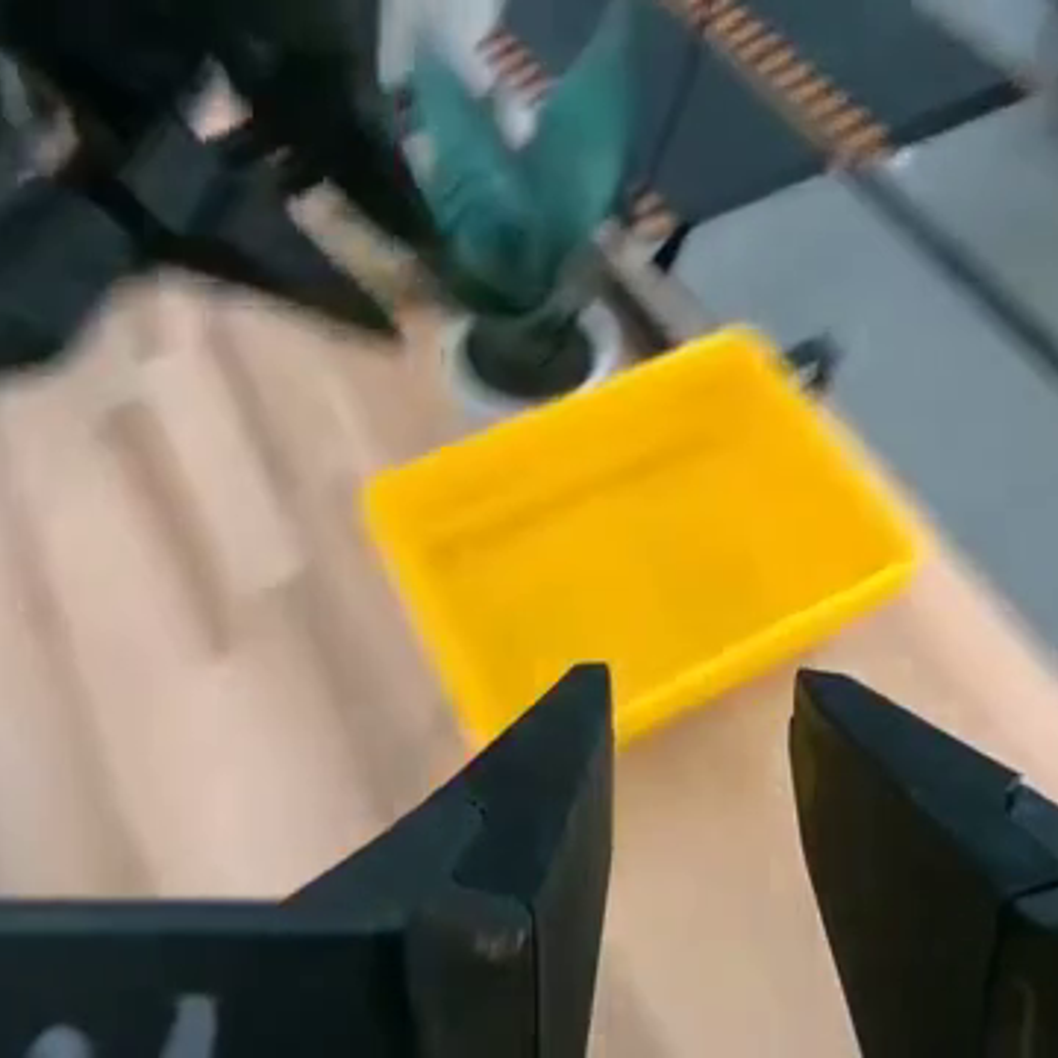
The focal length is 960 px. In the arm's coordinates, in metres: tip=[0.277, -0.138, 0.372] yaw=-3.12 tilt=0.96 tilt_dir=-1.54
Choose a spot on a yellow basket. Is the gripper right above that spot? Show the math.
Yellow basket: at (659, 533)
Going straight down, the gripper lands at: (660, 1009)
Error right in the picture ≈ 0.003 m
Error up in the picture ≈ 0.175 m
Picture right, in the arm's axes = (cos(yaw), sin(yaw)) = (cos(-3.12), sin(-3.12)) = (-1.000, -0.022)
Picture up, in the arm's axes = (-sin(yaw), cos(yaw)) = (0.022, -1.000)
Move = error right × picture right + error up × picture up = 0.003 × (-1.000, -0.022) + 0.175 × (0.022, -1.000) = (0.001, -0.175) m
Target = tip + move = (0.277, -0.138) + (0.001, -0.175) = (0.278, -0.313) m
Length of the move = √(0.001² + (-0.175)²) = 0.175 m
Lined up (within 0.02 m)? 0.175 ≥ 0.02, so no
